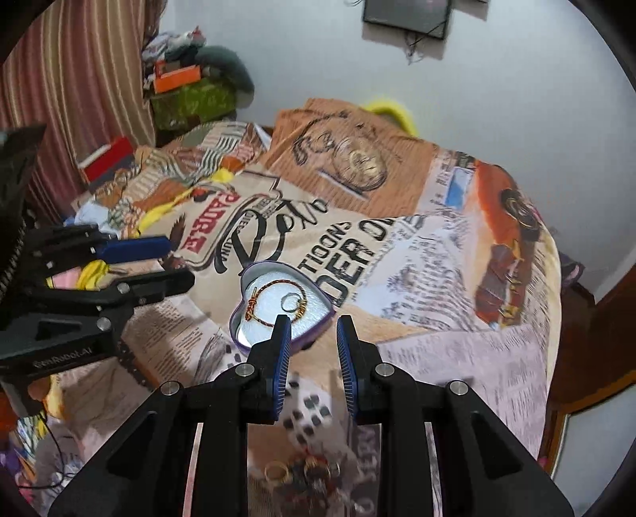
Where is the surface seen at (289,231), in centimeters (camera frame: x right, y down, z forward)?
(-2.8, -4.4, 33.9)

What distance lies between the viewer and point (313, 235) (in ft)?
1.049

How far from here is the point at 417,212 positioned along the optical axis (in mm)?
471

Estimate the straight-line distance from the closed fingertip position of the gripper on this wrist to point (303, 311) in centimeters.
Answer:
11.4

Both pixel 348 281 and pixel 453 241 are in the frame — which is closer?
pixel 348 281

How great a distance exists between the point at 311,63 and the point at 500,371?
153.2 cm

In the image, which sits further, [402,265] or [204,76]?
[204,76]

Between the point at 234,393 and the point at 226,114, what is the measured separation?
184.6 cm

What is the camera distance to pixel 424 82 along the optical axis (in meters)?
0.878

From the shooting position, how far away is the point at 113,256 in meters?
0.129

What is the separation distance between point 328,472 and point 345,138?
574 mm

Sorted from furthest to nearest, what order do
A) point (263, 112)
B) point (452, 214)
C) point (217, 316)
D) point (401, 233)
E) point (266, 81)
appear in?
point (263, 112) → point (266, 81) → point (452, 214) → point (401, 233) → point (217, 316)

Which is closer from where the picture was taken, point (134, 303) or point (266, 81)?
point (134, 303)

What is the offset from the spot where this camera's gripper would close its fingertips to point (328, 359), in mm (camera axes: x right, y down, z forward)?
(16, 53, 86)

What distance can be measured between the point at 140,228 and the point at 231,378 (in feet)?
1.563

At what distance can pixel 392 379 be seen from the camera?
7.2 centimetres

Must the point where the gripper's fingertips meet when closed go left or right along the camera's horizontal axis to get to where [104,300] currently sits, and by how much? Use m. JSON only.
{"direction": "left", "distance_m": 0.102}

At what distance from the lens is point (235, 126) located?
2.922 ft

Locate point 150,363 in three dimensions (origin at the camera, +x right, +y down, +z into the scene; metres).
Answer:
(-0.166, 0.105, 0.201)

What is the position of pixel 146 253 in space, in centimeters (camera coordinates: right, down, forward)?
(-11.9, -0.7, 15.0)

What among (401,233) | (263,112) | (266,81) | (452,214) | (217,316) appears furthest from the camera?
(263,112)

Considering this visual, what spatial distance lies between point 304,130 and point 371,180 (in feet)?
0.616

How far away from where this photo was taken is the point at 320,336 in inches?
9.82

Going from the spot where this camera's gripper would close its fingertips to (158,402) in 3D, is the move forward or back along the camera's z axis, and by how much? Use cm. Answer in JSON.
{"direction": "back", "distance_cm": 7.3}

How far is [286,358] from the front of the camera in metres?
0.096

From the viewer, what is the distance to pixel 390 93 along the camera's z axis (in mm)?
1010

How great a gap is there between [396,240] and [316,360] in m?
0.204
